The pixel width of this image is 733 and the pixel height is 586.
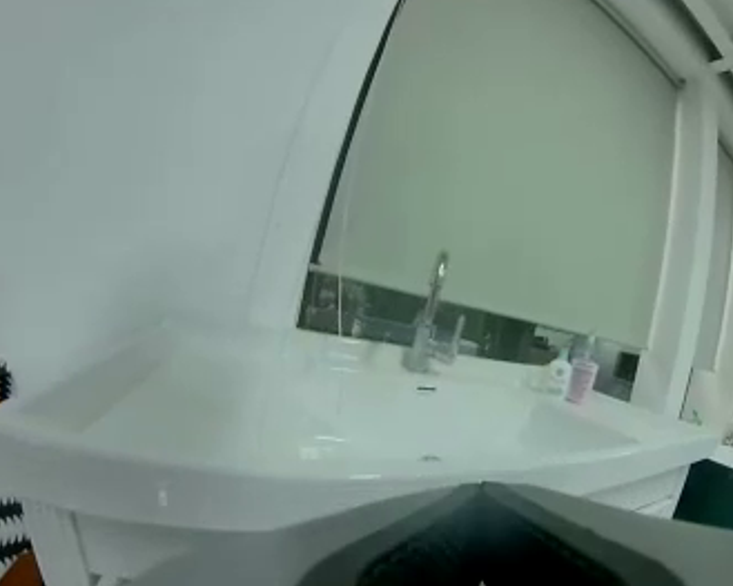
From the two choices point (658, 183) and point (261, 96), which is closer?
point (261, 96)

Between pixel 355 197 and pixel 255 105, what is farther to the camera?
pixel 355 197

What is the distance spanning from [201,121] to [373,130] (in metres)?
0.437

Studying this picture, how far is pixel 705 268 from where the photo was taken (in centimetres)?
111.3

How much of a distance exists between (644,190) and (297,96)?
148.9cm

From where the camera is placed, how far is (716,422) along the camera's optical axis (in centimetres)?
134.2

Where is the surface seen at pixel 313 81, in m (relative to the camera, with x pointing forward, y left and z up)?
(0.681, 0.134, 0.443)

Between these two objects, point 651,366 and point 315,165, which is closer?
point 315,165

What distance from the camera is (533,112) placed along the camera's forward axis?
100.3 cm

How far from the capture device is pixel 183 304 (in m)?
0.655

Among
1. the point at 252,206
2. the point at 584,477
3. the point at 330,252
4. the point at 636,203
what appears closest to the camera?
the point at 584,477

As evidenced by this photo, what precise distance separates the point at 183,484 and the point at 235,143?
62.7cm

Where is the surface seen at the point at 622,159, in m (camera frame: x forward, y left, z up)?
(1.121, -1.056, 0.621)

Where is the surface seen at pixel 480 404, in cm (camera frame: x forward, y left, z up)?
(63.7, -22.4, -23.1)

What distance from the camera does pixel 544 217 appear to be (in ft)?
3.393

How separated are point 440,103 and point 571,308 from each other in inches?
33.53

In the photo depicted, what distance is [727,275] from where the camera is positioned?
1461 millimetres

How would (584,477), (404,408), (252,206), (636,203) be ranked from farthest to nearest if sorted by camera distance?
(636,203), (252,206), (404,408), (584,477)

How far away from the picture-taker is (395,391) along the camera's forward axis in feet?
2.064

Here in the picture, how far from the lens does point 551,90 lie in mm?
1015

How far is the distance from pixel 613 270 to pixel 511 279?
1.842 feet

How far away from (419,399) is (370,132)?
70.0cm

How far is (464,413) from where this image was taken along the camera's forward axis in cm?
62.6
